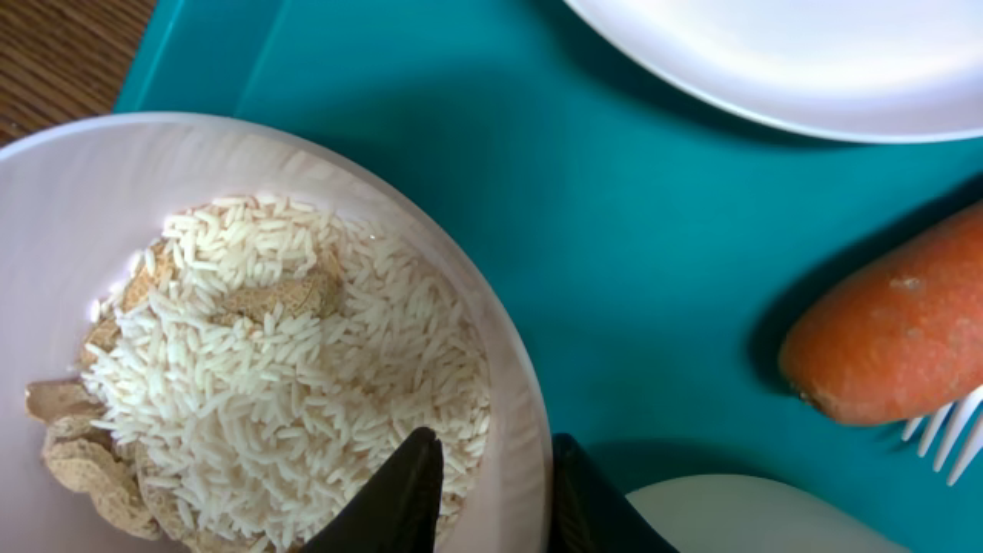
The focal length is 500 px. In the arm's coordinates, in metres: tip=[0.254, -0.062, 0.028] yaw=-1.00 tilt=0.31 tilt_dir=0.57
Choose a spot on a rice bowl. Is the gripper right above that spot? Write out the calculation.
Rice bowl: pixel (92, 200)
Going straight down, the gripper lands at: (489, 420)
Offset right in the image ≈ -0.074 m
Offset up in the image ≈ 0.048 m
Image right, in the arm's axes = (cos(yaw), sin(yaw)) = (cos(-1.00), sin(-1.00)) = (0.540, -0.841)
Image up, in the arm's axes = (-sin(yaw), cos(yaw)) = (0.841, 0.540)
Move = offset right * image right + offset up * image up = -0.074 * (0.540, -0.841) + 0.048 * (0.841, 0.540) = (0.000, 0.088) m
Goal = tip + move = (0.254, -0.062) + (0.000, 0.088) = (0.254, 0.026) m
Length of the move = sqrt(0.000^2 + 0.088^2) = 0.088 m
Lined up (within 0.02 m)? 0.088 >= 0.02, so no
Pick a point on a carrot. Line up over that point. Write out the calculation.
Carrot: pixel (900, 332)
Going straight down, the gripper lands at: (489, 420)
Offset right in the image ≈ 0.082 m
Offset up in the image ≈ 0.024 m
Image right, in the arm's axes = (cos(yaw), sin(yaw)) = (cos(-1.00), sin(-1.00)) = (0.540, -0.841)
Image up, in the arm's axes = (-sin(yaw), cos(yaw)) = (0.841, 0.540)
Move = offset right * image right + offset up * image up = 0.082 * (0.540, -0.841) + 0.024 * (0.841, 0.540) = (0.064, -0.056) m
Goal = tip + move = (0.254, -0.062) + (0.064, -0.056) = (0.318, -0.118) m
Length of the move = sqrt(0.064^2 + (-0.056)^2) = 0.085 m
Lined up before the move (within 0.02 m)? 0.085 >= 0.02, so no
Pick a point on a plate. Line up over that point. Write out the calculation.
Plate: pixel (799, 62)
Going straight down, the gripper lands at: (489, 420)
Offset right in the image ≈ 0.067 m
Offset up in the image ≈ 0.079 m
Image right, in the arm's axes = (cos(yaw), sin(yaw)) = (cos(-1.00), sin(-1.00)) = (0.540, -0.841)
Image up, in the arm's axes = (-sin(yaw), cos(yaw)) = (0.841, 0.540)
Move = offset right * image right + offset up * image up = 0.067 * (0.540, -0.841) + 0.079 * (0.841, 0.540) = (0.103, -0.014) m
Goal = tip + move = (0.254, -0.062) + (0.103, -0.014) = (0.357, -0.076) m
Length of the move = sqrt(0.103^2 + (-0.014)^2) = 0.104 m
Lined up before the move (within 0.02 m)? 0.104 >= 0.02, so no
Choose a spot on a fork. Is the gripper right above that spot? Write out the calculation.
Fork: pixel (951, 438)
Going straight down, the gripper lands at: (489, 420)
Offset right in the image ≈ 0.114 m
Offset up in the image ≈ -0.008 m
Image right, in the arm's axes = (cos(yaw), sin(yaw)) = (cos(-1.00), sin(-1.00)) = (0.540, -0.841)
Image up, in the arm's axes = (-sin(yaw), cos(yaw)) = (0.841, 0.540)
Move = offset right * image right + offset up * image up = 0.114 * (0.540, -0.841) + (-0.008) * (0.841, 0.540) = (0.055, -0.100) m
Goal = tip + move = (0.254, -0.062) + (0.055, -0.100) = (0.309, -0.162) m
Length of the move = sqrt(0.055^2 + (-0.100)^2) = 0.114 m
Lined up (within 0.02 m)? 0.114 >= 0.02, so no
